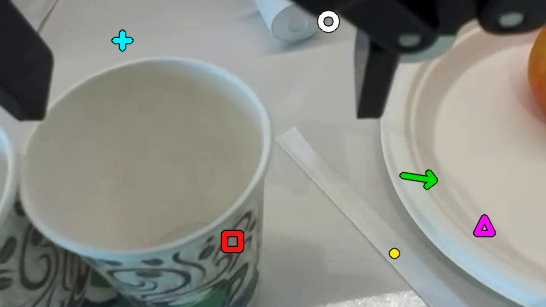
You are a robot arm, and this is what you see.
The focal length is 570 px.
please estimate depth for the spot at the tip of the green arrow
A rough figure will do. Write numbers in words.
three hundred one millimetres

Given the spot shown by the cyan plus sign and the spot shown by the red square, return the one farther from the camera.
the spot shown by the cyan plus sign

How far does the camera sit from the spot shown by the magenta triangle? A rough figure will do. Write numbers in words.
two hundred eighty-four millimetres

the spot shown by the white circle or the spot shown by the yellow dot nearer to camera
the spot shown by the yellow dot

